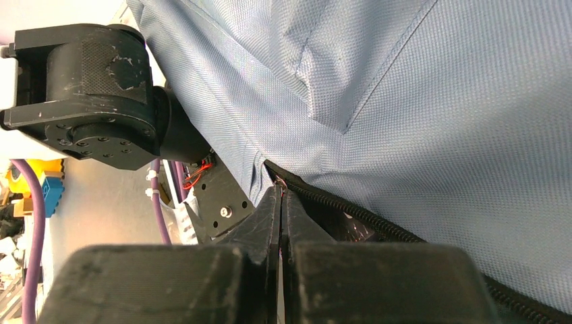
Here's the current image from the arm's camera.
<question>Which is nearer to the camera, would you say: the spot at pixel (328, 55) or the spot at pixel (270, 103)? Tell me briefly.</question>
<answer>It looks like the spot at pixel (328, 55) is nearer.</answer>
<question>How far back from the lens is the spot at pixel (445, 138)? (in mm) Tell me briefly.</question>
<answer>It's roughly 113 millimeters from the lens.</answer>
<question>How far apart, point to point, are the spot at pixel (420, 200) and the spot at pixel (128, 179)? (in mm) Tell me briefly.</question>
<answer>Somewhere around 369 millimeters.</answer>
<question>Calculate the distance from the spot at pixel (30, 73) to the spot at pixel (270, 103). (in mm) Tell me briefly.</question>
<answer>They're about 154 millimeters apart.</answer>
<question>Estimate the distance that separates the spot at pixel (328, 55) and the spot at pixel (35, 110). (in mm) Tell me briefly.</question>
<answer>Looks like 167 millimeters.</answer>
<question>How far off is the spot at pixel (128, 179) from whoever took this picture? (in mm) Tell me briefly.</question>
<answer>Approximately 383 millimeters.</answer>
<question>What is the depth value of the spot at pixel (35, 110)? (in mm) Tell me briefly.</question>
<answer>Roughly 165 millimeters from the viewpoint.</answer>
